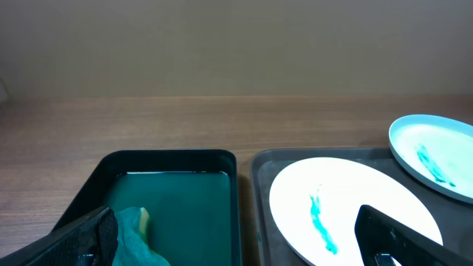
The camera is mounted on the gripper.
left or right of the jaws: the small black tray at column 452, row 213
Right.
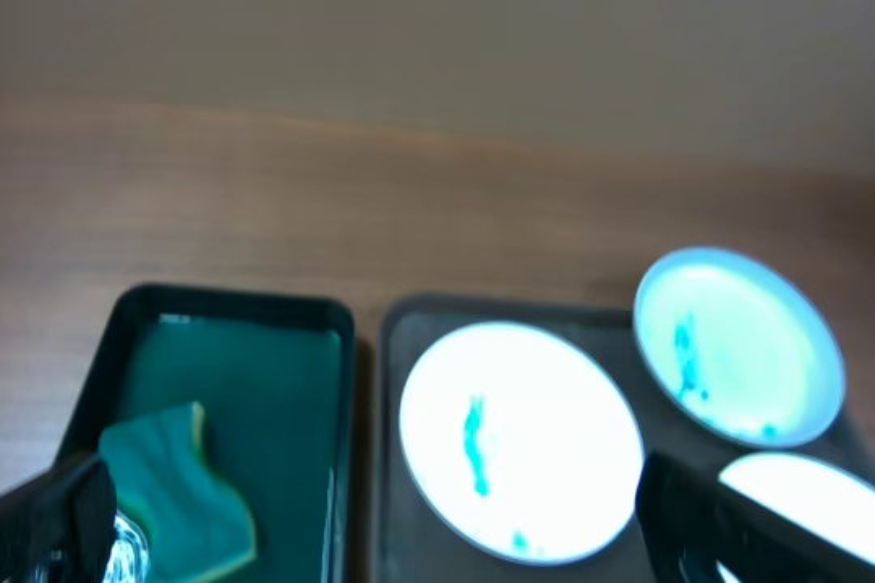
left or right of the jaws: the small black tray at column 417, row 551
Right.
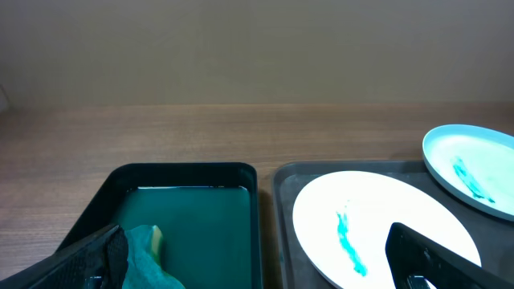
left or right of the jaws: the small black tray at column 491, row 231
Right.
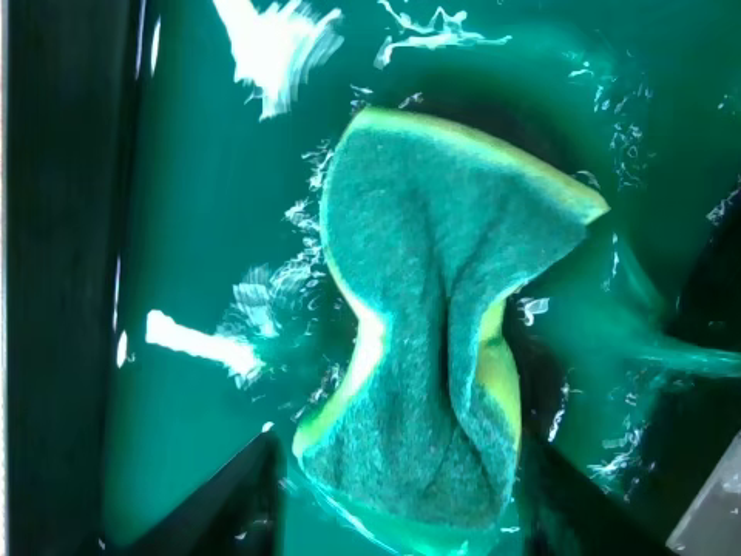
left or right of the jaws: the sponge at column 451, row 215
Right.
